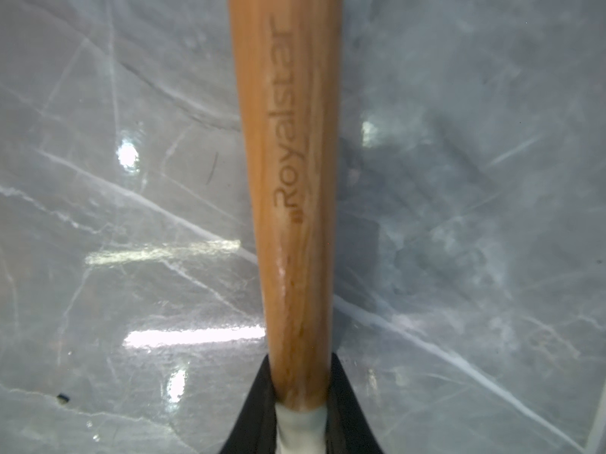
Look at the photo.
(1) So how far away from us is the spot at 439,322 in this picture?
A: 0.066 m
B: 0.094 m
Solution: B
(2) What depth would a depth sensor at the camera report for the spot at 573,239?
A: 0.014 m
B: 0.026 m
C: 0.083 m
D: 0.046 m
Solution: C
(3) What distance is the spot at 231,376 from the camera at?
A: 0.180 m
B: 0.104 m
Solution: B
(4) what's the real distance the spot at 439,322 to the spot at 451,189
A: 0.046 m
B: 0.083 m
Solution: A
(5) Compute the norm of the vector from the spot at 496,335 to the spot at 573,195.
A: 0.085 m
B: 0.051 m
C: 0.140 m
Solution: B
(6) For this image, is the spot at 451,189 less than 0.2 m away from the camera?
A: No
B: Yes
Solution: B
